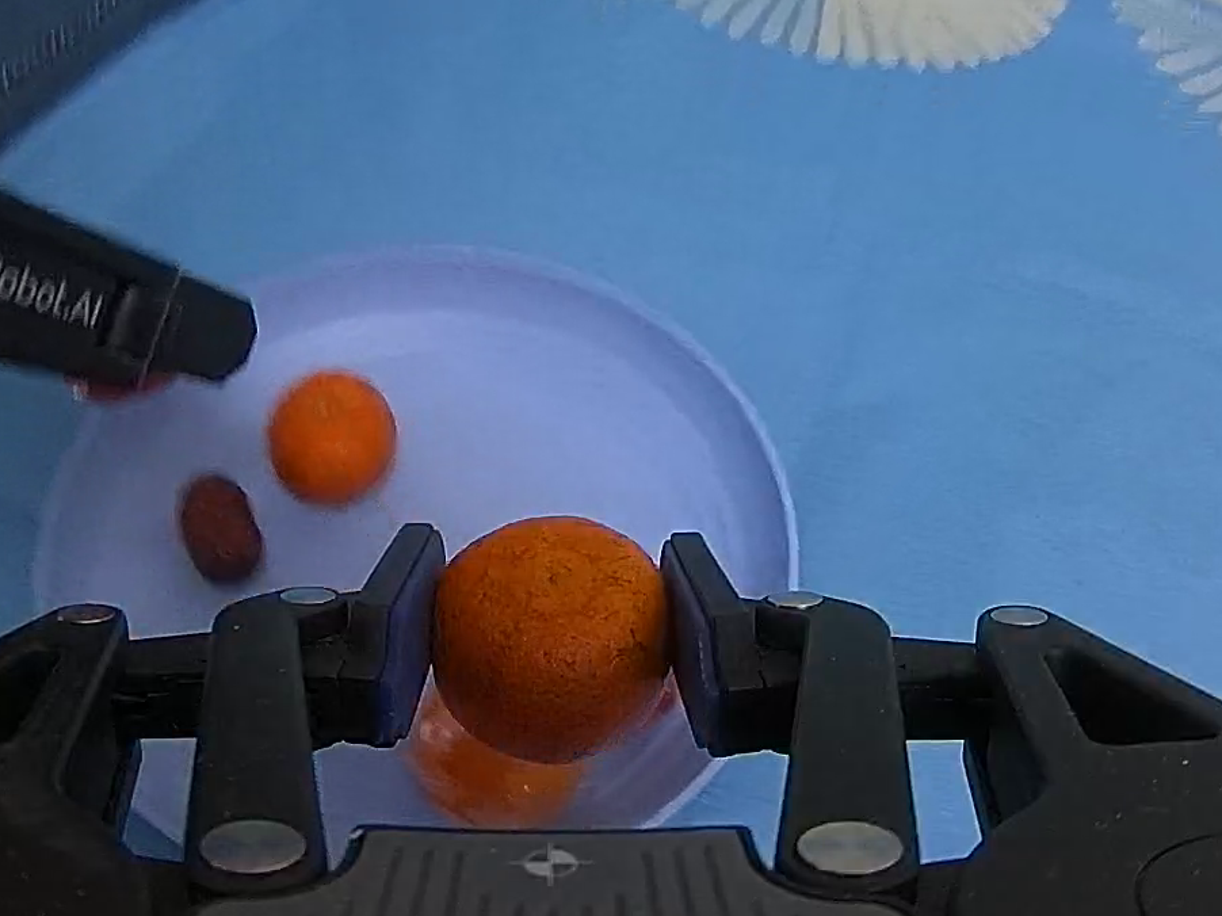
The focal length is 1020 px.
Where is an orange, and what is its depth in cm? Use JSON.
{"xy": [332, 431], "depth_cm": 27.2}
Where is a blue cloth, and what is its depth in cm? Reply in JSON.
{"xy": [1070, 357], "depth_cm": 32.3}
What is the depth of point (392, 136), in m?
0.410
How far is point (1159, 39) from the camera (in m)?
0.454
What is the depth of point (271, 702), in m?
0.076
